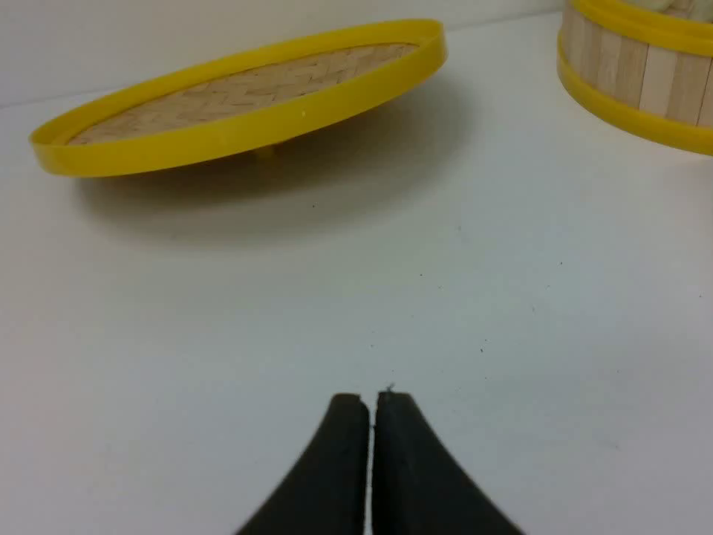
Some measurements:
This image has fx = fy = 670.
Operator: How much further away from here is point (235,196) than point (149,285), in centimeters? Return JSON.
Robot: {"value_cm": 5.4}
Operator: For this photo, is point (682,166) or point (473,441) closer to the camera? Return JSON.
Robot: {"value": "point (473,441)"}
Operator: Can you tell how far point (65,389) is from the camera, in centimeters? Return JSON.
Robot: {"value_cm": 30.3}
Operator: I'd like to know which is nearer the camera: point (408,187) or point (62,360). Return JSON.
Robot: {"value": "point (62,360)"}
